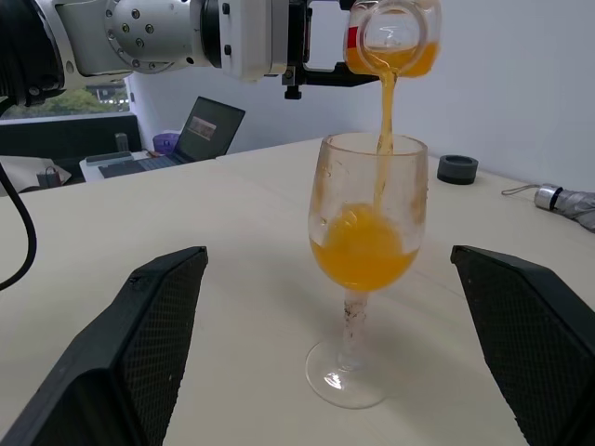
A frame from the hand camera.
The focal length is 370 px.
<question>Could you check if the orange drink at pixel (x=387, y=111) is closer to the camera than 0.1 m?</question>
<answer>Nope</answer>
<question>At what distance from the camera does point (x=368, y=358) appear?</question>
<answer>0.286 m</answer>
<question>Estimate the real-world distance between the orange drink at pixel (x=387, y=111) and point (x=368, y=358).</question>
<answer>0.186 m</answer>
